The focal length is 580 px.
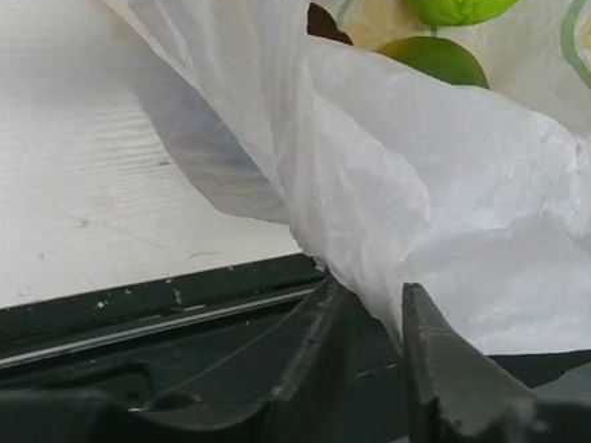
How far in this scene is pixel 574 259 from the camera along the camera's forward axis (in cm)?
18.0

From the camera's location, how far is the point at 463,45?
1.050 ft

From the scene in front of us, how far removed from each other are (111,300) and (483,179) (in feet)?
0.750

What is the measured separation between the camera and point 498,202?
170 mm

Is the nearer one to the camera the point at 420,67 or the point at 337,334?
the point at 337,334

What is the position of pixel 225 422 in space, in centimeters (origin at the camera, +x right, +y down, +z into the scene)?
(-0.5, 1.6, 4.8)

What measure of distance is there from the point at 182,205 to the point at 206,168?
0.078ft

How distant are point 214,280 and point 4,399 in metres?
0.310

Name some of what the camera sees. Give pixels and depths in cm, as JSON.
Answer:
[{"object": "darker lime", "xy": [438, 59], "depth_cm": 28.8}]

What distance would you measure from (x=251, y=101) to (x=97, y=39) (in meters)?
0.153

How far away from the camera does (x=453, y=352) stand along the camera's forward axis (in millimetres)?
92

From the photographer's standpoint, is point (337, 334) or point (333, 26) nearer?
point (337, 334)

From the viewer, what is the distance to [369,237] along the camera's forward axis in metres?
0.149

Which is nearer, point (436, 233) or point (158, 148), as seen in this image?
point (436, 233)

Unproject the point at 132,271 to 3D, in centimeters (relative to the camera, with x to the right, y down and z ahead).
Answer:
(-8.4, 2.6, 32.5)

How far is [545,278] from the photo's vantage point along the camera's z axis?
17.4cm

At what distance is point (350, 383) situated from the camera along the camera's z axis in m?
0.400

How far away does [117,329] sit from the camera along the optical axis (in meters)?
0.339
